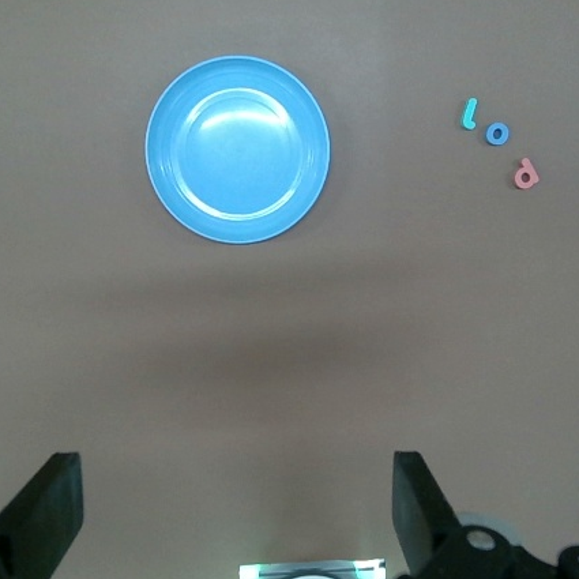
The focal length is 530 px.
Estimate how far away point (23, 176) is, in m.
0.591
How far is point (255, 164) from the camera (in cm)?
58.9
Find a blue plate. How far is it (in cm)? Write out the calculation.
Location: (236, 145)
Endpoints: (237, 56), (237, 243)
Size in the image = 243 - 56 = 187 px
Physical size ≈ 19.9 cm
Distance = focal length × physical size / size in the image = 530 × 19.9 / 187 = 56.4 cm
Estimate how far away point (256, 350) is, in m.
0.639
